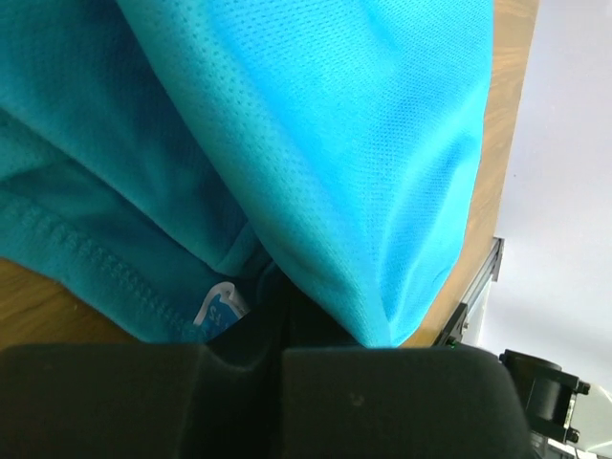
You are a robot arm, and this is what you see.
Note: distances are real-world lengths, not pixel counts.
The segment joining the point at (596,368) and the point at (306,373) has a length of 87.5cm.
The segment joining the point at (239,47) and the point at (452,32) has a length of 10.9cm.
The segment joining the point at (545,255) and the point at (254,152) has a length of 72.8cm.
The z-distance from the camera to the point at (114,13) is 7.4cm.
